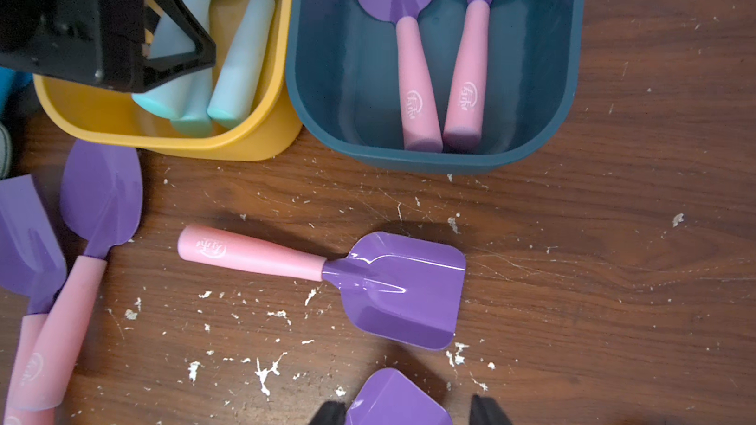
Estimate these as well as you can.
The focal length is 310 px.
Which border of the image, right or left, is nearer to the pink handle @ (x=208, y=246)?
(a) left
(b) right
(a)

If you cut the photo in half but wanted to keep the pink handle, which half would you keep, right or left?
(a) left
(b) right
(a)

